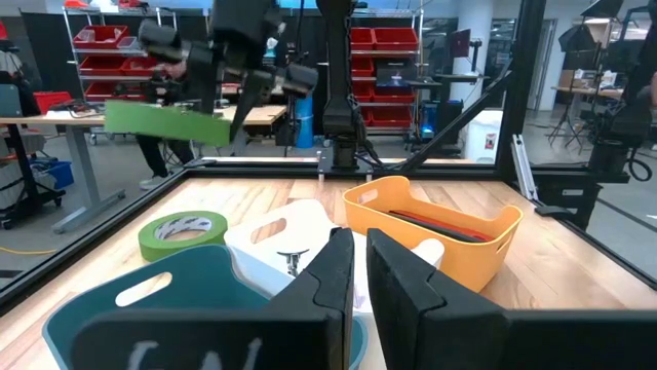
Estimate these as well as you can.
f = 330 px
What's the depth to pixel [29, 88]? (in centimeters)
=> 209.1
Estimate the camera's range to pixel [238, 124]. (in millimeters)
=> 349
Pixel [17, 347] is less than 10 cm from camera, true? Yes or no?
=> No.
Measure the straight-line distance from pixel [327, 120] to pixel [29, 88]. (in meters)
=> 2.408
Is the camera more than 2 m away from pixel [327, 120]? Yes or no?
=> No.
